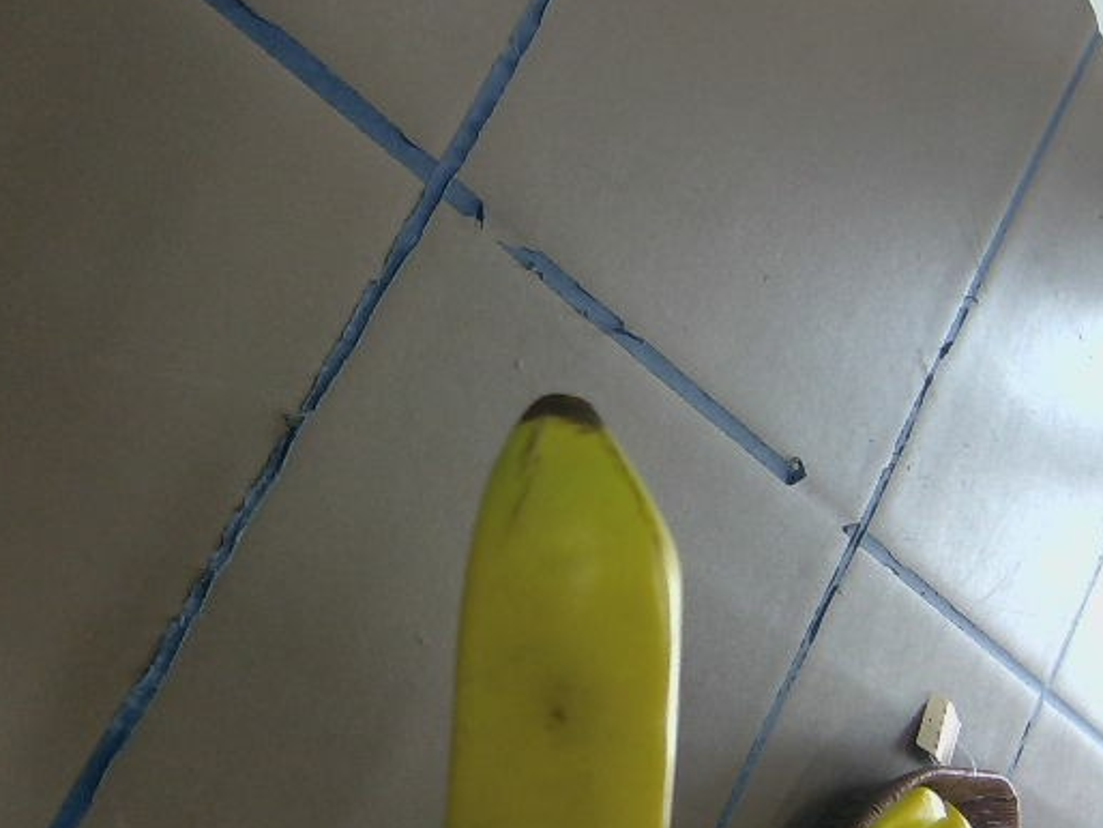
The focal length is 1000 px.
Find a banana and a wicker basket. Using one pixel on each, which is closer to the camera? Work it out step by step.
Banana: at (565, 704), depth ≈ 12.6 cm
Wicker basket: at (986, 796), depth ≈ 74.8 cm
Comparison: 12.6 < 74.8
Closer: banana
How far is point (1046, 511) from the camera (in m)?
0.803
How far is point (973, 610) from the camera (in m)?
0.755
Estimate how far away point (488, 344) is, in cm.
41.9
